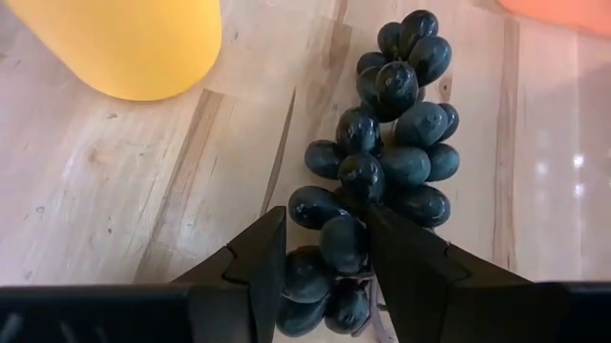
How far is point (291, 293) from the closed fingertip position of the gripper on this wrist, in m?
0.028

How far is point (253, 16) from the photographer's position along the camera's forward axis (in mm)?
168

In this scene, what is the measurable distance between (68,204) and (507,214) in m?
0.213

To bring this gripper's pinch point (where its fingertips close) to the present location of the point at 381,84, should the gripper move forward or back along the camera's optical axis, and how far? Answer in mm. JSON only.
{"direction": "forward", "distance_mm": 20}

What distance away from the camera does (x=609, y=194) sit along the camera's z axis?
181mm

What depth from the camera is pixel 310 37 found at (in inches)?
6.74

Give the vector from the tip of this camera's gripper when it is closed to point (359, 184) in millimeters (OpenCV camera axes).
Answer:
(10, -13, 4)

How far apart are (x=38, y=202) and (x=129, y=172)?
0.036 metres

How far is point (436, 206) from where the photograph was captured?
11.4cm

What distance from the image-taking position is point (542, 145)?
18.2 centimetres

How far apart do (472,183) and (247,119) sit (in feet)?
0.406

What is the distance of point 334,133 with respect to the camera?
15.9cm

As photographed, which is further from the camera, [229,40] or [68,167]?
[229,40]

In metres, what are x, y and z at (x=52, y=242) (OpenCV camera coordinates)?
(-0.103, 0.030, 0.125)

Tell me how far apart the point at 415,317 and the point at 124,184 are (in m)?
0.126

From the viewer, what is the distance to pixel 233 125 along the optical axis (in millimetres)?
151

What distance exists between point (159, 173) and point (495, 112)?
7.31 inches

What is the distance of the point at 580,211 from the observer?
0.575ft

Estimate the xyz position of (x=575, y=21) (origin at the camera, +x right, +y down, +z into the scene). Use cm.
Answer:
(18.5, -10.1, 21.0)

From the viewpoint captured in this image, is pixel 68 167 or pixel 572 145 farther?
pixel 572 145

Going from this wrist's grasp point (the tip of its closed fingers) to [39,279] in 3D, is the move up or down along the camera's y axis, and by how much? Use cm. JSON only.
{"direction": "down", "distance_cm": 2.5}

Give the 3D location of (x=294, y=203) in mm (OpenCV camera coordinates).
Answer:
(-4, 13, 121)

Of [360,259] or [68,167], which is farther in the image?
[68,167]

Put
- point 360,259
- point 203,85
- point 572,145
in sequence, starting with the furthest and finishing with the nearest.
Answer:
point 572,145 → point 203,85 → point 360,259

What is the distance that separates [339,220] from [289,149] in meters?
0.057

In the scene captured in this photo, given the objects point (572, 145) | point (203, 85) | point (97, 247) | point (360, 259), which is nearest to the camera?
point (360, 259)

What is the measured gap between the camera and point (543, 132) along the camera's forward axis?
0.605 feet
